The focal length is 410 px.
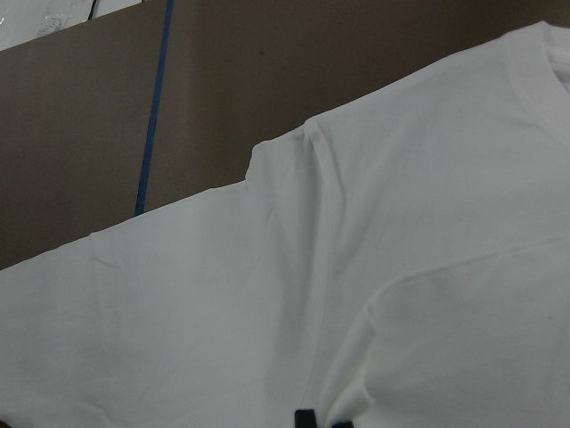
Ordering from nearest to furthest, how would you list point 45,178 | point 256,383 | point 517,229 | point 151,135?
point 517,229 → point 256,383 → point 151,135 → point 45,178

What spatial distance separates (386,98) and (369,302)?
16.0 cm

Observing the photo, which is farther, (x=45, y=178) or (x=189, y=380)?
(x=45, y=178)

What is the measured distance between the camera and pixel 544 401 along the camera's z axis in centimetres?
23.3

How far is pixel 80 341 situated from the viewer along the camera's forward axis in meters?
0.372

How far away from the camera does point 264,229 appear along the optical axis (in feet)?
1.093

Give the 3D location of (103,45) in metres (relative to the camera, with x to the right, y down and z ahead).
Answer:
(-0.218, -0.199, 0.491)

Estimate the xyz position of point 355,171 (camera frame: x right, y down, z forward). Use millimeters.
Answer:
(54, -32, 318)

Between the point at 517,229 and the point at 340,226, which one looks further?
the point at 340,226

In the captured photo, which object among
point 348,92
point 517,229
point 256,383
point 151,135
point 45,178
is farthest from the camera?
point 45,178

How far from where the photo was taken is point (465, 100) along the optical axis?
30.1cm

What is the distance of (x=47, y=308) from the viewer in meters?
0.400

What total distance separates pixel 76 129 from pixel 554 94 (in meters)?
0.459

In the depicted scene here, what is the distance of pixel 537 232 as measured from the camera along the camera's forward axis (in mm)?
259

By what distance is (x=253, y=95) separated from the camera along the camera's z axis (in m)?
0.381

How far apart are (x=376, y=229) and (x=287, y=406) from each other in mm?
138

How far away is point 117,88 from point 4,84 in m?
0.217

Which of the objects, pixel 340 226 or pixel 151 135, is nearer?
pixel 340 226

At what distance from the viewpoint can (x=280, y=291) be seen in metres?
0.313

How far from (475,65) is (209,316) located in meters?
0.280

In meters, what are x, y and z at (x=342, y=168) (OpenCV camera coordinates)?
(0.044, -0.034, 0.323)

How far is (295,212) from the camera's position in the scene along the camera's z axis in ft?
1.075

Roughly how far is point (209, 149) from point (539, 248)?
27.3cm
